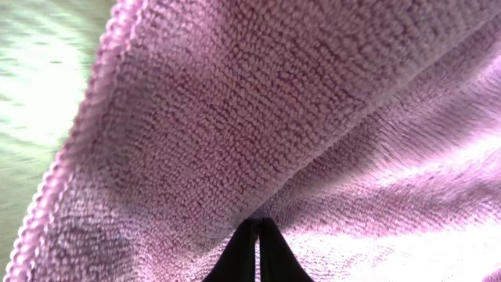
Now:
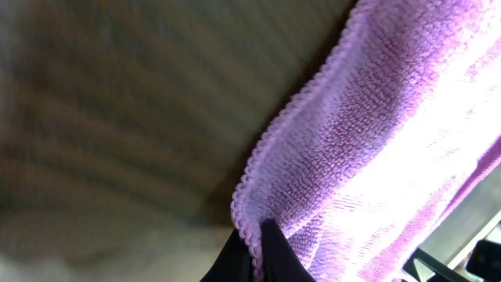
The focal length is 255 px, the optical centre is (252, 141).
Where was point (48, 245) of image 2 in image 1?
out of view
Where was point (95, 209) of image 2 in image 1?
out of view
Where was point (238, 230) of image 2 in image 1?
on the gripper
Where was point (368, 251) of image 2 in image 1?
out of view
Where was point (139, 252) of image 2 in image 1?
out of view
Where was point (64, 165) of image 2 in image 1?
out of view
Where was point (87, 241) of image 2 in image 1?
out of view
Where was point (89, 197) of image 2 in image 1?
out of view
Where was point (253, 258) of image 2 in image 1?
on the gripper
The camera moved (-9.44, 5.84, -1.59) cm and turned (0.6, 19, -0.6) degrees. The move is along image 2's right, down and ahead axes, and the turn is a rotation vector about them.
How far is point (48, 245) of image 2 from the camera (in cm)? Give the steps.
Match in image 1: out of view, so can't triangulate
Depth by eye: about 6.3 cm
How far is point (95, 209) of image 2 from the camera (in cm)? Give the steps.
Match in image 1: out of view, so can't triangulate
Depth by eye: about 6.4 cm
